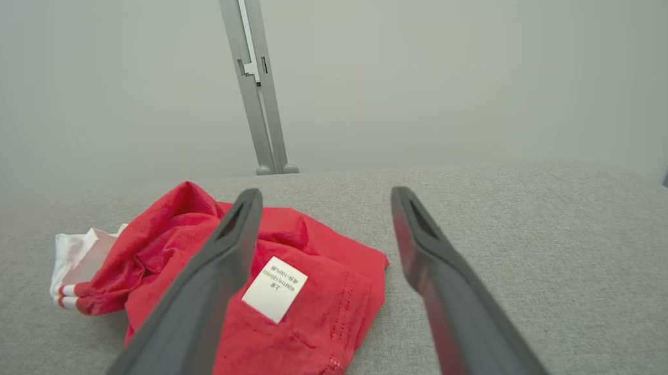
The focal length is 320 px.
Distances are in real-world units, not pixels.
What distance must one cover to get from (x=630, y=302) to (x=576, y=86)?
2.000ft

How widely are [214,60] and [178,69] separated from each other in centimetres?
9.0

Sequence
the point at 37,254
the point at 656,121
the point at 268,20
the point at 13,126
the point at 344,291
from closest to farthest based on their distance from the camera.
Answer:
the point at 344,291, the point at 37,254, the point at 268,20, the point at 656,121, the point at 13,126

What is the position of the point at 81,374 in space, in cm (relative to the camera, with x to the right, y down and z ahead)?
(-18.3, 13.6, 22.1)

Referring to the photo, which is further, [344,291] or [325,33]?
[325,33]

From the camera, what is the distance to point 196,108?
74.4cm

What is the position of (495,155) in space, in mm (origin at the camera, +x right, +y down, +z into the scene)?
(376, -75, 768)

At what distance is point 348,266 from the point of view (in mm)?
244

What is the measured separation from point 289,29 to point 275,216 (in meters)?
0.52

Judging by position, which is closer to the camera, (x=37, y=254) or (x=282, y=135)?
(x=37, y=254)

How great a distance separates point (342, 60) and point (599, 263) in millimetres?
559

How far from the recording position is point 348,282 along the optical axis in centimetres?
22.3

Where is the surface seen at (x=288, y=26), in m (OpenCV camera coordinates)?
(-0.095, -0.335, 0.647)

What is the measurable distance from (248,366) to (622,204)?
1.314 ft

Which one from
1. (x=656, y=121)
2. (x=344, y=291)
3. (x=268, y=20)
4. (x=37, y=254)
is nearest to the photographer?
(x=344, y=291)

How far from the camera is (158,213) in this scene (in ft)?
0.79

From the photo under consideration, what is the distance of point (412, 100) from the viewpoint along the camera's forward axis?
71.3cm

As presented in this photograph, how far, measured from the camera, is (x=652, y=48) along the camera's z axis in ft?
2.11

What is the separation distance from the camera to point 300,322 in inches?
7.90

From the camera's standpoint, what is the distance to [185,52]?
680 millimetres

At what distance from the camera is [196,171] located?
0.83 m

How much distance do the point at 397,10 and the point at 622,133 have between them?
0.58 m
